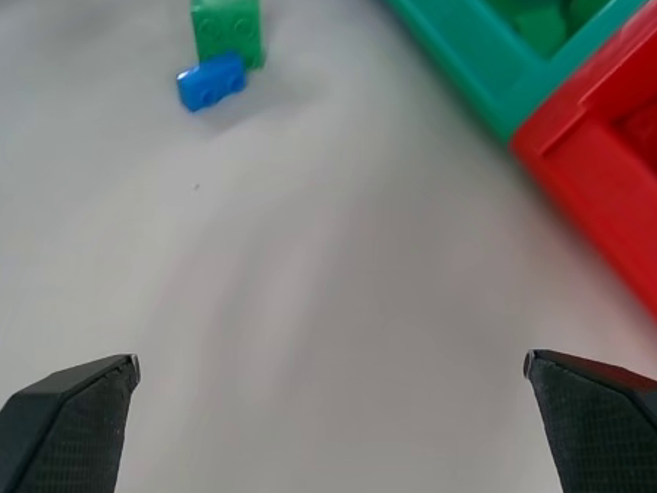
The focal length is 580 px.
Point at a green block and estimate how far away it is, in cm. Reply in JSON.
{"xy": [226, 12], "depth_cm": 25.2}
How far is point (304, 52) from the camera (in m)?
0.288
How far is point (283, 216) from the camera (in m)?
0.241
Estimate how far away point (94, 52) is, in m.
0.285
